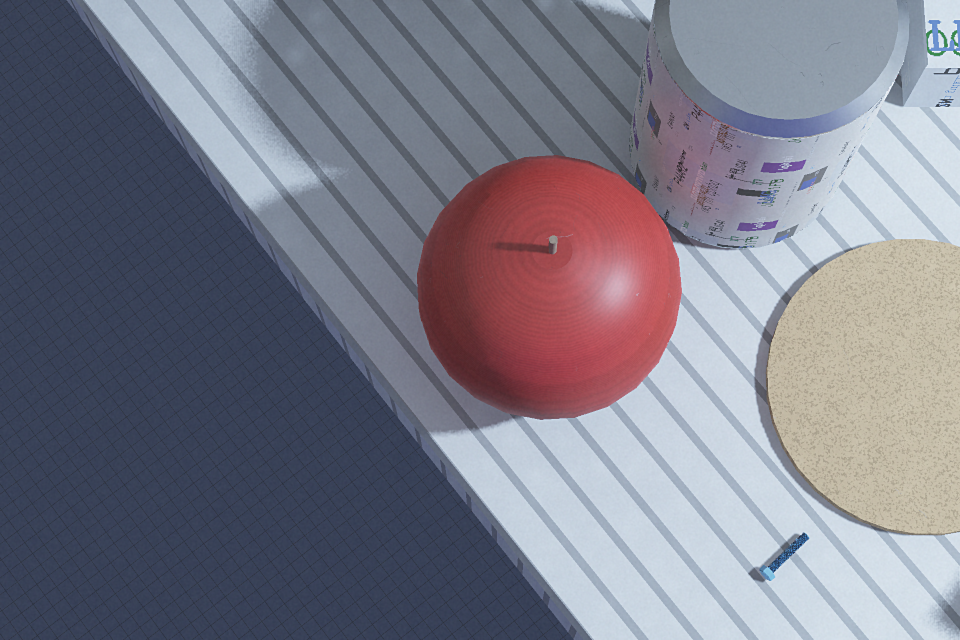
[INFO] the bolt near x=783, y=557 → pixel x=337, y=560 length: 84.4cm
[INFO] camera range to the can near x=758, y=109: 50.8cm
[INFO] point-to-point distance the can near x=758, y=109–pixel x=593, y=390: 10.0cm
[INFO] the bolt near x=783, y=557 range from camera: 58.0cm
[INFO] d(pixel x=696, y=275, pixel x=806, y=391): 5.4cm
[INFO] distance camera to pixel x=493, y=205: 54.2cm
